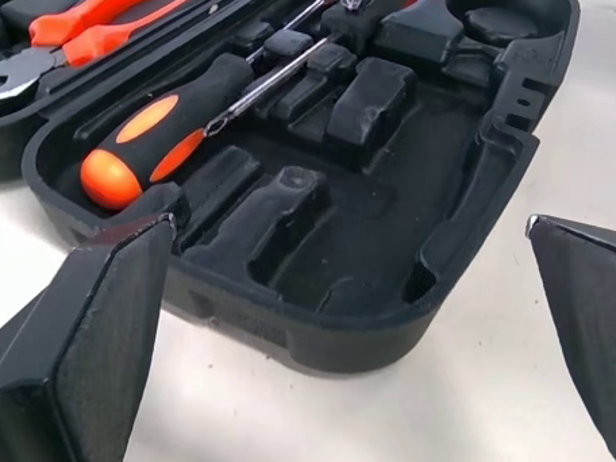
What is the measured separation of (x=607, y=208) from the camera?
7.97 inches

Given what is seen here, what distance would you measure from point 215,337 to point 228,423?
0.089 feet

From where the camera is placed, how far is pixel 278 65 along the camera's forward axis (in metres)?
0.221

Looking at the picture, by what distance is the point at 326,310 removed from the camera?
0.147 metres

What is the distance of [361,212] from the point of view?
0.188m

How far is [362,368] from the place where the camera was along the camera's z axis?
0.144 m

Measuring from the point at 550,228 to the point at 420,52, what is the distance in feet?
0.514

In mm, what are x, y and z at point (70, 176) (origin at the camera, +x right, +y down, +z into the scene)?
(-81, -19, 180)

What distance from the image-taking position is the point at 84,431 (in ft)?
0.214

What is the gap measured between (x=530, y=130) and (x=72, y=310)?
174mm

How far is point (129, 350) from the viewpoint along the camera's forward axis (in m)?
0.079

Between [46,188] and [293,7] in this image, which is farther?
[293,7]

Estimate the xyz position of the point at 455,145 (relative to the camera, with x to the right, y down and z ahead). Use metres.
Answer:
(0.059, -0.034, 0.211)

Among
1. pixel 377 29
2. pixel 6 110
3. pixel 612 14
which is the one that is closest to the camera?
pixel 6 110

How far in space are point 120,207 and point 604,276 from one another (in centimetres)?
14.1

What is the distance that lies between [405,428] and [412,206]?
0.079 metres

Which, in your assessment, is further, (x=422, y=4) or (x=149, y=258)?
(x=422, y=4)

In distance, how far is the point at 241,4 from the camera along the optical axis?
23.5 centimetres

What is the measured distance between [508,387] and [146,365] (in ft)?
0.341

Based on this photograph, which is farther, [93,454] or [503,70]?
[503,70]

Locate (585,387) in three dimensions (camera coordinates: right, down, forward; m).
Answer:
(0.044, 0.025, 0.085)

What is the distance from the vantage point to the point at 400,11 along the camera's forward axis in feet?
0.813

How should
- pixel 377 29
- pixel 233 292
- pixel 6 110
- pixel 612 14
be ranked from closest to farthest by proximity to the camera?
1. pixel 233 292
2. pixel 6 110
3. pixel 377 29
4. pixel 612 14
